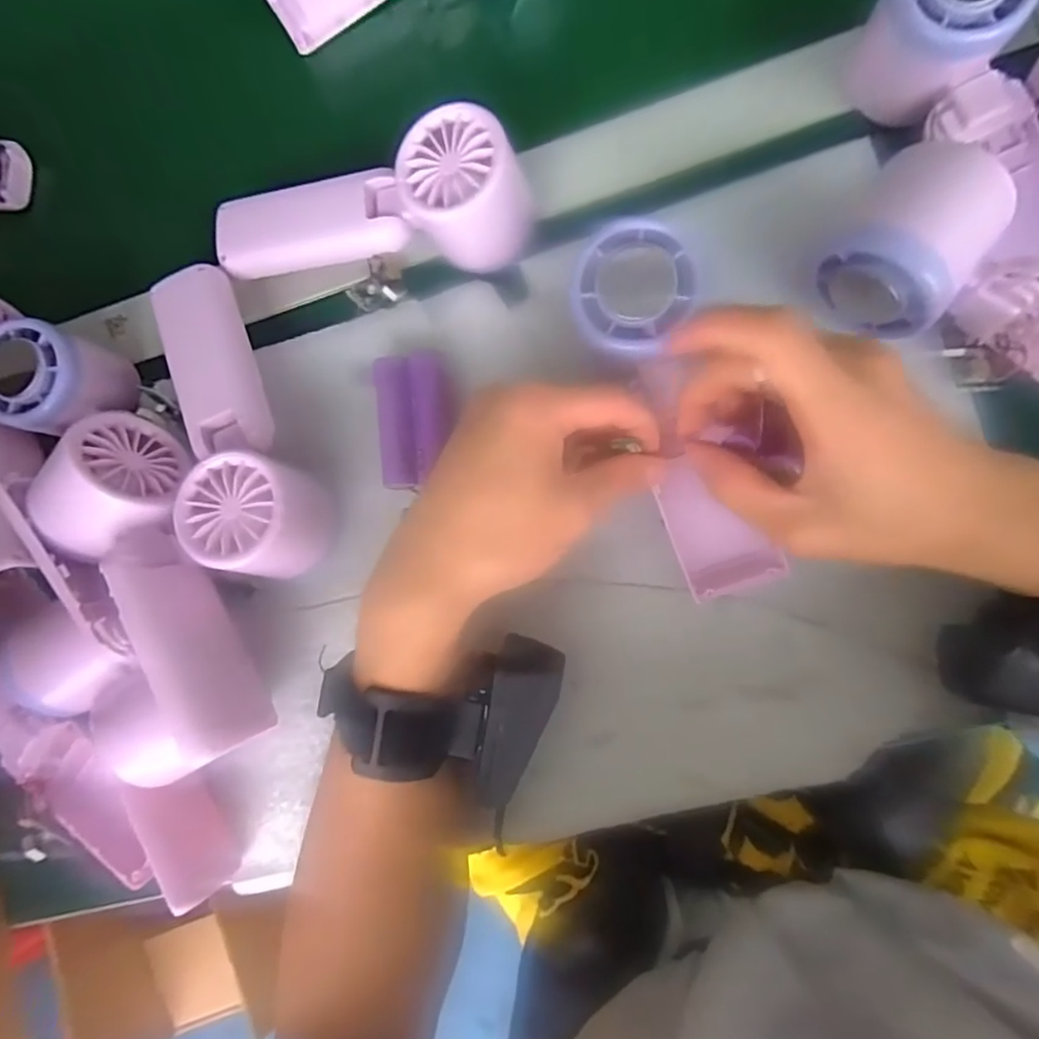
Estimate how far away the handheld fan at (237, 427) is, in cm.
28.5
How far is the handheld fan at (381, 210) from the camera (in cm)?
29.2
